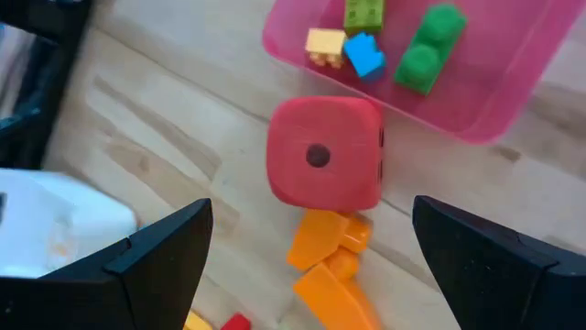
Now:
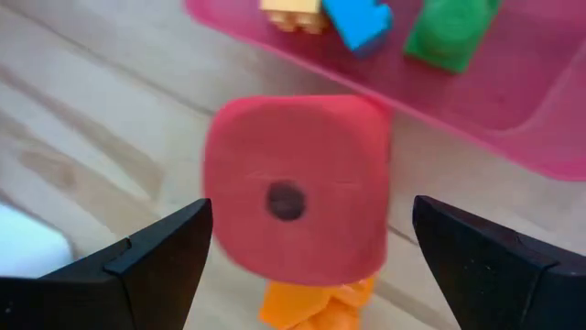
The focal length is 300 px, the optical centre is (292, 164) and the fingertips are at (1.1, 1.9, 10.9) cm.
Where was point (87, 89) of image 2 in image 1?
[170, 100]
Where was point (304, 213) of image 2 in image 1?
[329, 162]
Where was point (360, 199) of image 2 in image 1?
[362, 153]
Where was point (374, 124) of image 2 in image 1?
[373, 113]
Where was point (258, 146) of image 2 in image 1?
[304, 123]
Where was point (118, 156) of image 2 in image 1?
[187, 149]
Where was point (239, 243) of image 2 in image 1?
[288, 182]
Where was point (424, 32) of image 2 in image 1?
[403, 68]
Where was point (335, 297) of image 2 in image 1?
[342, 245]
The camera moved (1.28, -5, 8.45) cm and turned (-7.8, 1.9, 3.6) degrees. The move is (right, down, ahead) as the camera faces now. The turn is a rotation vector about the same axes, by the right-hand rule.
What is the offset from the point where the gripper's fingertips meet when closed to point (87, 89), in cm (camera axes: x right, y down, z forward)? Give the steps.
Same point in image 1: (170, 100)
Lens distortion: small
Corrected for the turn = (170, 100) rotated by (7.8, -1.9, -3.6) degrees = (148, 63)
Disparity in x = 148 - 87 = 61 px
Pixels from centre = 148 - 292 = -144 px
Depth = (focal length * move right - pixels from centre * move ahead) / disparity = (300 * 1.28 - (-144) * 8.45) / 61 = (384 - (-1216.8)) / 61 = 1600.8 / 61 = 26.2 cm
Right of the camera ≈ -18.1 cm
Down from the camera ≈ -6.7 cm
From the fingertips = (right, down, depth) - fingertips = (-18.1, -6.7, 26.2) - (1.1, 1.9, 10.9) = (-19.2, -8.6, 15.3) cm
Would the fingertips close on that exact spot? no
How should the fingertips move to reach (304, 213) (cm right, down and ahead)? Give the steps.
Same point in image 1: (329, 162)
Lens distortion: small
Corrected for the turn = (329, 162) rotated by (7.8, -1.9, -3.6) degrees = (318, 119)
Disparity in y = 119 - 213 = -94 px
Pixels from centre = 119 - 164 = -45 px
Depth = (focal length * move down - pixels from centre * move ahead) / disparity = (300 * (-5) - (-45) * 8.45) / (-94) = (-1500 - (-380.25)) / (-94) = -1119.75 / (-94) = 11.9 cm
Right of the camera = (x - centre x) * depth / focal length = (304 - 292) * 11.9 / 300 = 0.5 cm
Down from the camera = (y - centre y) * depth / focal length = (213 - 164) * 11.9 / 300 = 1.9 cm
From the fingertips = (right, down, depth) - fingertips = (0.5, 1.9, 11.9) - (1.1, 1.9, 10.9) = (-0.6, 0.0, 1.0) cm
Would the fingertips close on that exact spot? maybe
